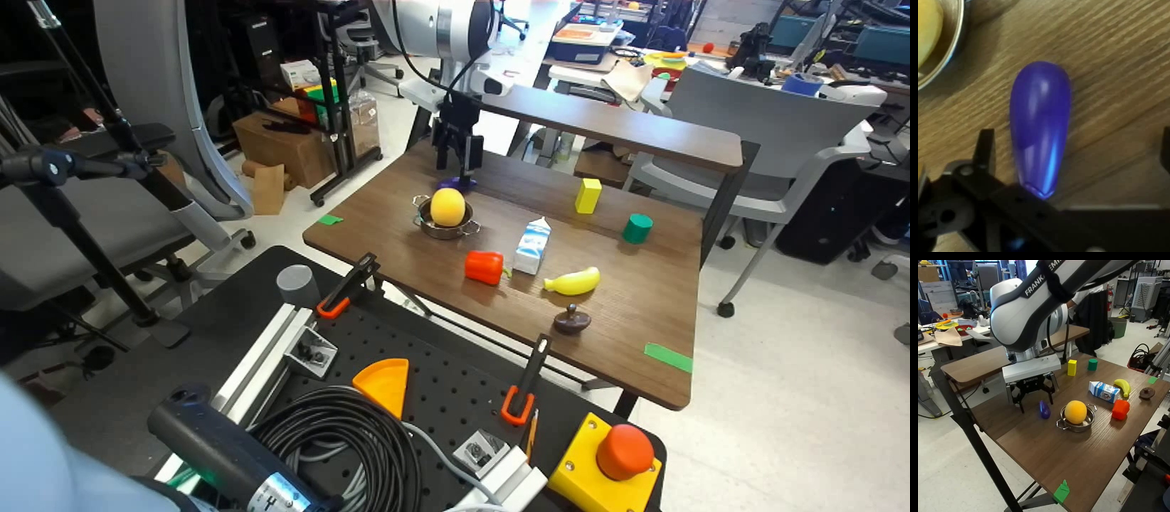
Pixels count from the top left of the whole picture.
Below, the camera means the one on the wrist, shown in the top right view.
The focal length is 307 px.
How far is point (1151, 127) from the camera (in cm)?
17.5
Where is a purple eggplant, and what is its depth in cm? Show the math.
Pixel: (1041, 122)
Endpoints: (1010, 126), (1067, 133)
Apparent span = √((1067 − 1010)² + (133 − 126)²) = 57 px
Physical span ≈ 3.1 cm
Depth = focal length × physical span ÷ apparent span = 307 × 3.1 ÷ 57 = 16.7 cm
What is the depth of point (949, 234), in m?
0.206
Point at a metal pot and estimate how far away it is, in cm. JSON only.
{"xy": [956, 36], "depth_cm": 15.2}
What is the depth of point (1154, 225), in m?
0.089
